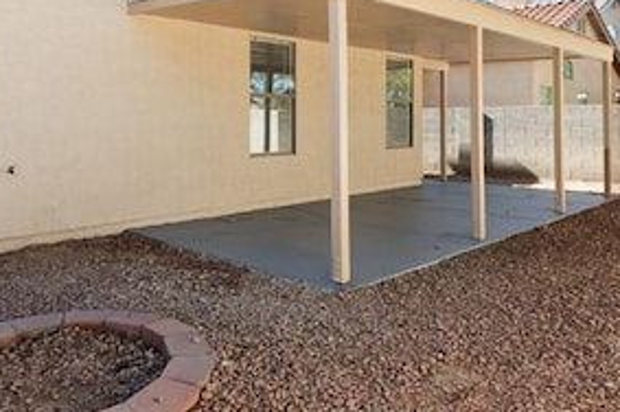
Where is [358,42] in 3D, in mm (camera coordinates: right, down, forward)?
(836, -2977, 10847)

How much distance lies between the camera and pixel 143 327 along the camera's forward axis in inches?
172

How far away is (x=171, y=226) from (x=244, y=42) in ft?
10.1

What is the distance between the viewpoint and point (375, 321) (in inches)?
194

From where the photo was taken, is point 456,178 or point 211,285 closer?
point 211,285

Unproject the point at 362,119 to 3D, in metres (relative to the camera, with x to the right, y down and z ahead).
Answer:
(0.98, -1.73, 11.88)

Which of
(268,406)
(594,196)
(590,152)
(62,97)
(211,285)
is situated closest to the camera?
(268,406)

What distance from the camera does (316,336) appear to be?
4.54m

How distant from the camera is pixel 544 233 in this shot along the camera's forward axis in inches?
335

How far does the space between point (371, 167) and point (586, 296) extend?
688 centimetres

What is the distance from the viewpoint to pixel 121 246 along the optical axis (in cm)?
703

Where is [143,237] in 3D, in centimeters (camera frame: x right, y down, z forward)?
(-209, 37, 748)

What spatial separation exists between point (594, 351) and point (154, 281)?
11.9 ft

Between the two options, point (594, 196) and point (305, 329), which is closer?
point (305, 329)

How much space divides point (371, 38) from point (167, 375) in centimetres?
793

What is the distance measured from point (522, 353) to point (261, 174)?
597 cm

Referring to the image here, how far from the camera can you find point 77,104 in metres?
7.03

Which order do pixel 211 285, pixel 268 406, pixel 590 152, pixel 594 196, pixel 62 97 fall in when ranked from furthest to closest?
pixel 590 152 → pixel 594 196 → pixel 62 97 → pixel 211 285 → pixel 268 406

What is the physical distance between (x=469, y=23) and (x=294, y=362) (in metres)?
5.07

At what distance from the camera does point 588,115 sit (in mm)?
14385

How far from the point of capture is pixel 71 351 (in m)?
4.10

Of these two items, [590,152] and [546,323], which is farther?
[590,152]

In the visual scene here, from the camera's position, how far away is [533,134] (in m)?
15.2
